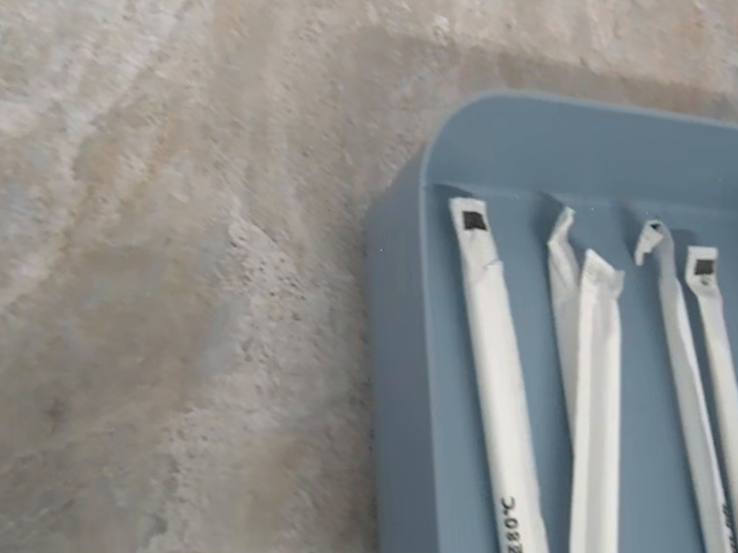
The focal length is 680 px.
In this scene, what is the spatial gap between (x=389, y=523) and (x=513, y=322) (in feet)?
0.205

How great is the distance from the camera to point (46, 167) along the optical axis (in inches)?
5.86

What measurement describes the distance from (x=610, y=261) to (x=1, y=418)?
0.548 feet

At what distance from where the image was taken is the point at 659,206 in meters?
0.222

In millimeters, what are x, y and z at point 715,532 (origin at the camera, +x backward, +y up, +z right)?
(-200, -63, 90)

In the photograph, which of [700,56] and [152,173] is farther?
[700,56]

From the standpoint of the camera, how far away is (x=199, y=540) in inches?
5.98

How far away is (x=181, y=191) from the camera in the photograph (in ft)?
0.532

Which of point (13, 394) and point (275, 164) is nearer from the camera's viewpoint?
point (13, 394)

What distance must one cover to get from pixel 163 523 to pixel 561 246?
123mm

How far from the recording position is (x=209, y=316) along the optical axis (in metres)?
0.161

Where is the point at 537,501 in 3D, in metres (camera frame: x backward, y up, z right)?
(-0.178, -0.051, 0.040)

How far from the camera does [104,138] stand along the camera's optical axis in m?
0.156

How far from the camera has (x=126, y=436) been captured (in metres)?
0.148

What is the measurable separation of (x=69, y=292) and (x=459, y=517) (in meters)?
0.106

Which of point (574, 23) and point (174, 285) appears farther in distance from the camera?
point (574, 23)

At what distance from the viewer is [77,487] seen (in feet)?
0.468
